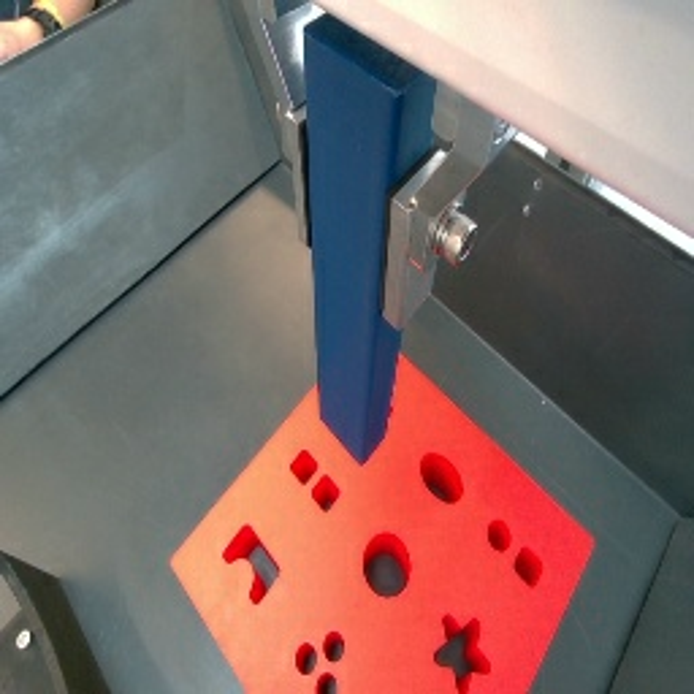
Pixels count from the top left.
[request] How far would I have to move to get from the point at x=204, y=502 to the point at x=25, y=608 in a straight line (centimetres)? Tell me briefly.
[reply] The point at x=204, y=502 and the point at x=25, y=608 are 13.7 cm apart.
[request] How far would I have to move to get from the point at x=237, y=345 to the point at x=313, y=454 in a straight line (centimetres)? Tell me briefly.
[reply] The point at x=237, y=345 and the point at x=313, y=454 are 15.5 cm apart.
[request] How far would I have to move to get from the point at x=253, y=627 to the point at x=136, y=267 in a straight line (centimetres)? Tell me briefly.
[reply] The point at x=253, y=627 and the point at x=136, y=267 are 34.5 cm apart.
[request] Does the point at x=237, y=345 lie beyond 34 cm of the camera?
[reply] yes
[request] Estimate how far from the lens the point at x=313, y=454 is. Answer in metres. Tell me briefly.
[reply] Looking through the camera, the point at x=313, y=454 is about 0.352 m away.
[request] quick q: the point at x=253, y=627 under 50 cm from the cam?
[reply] yes
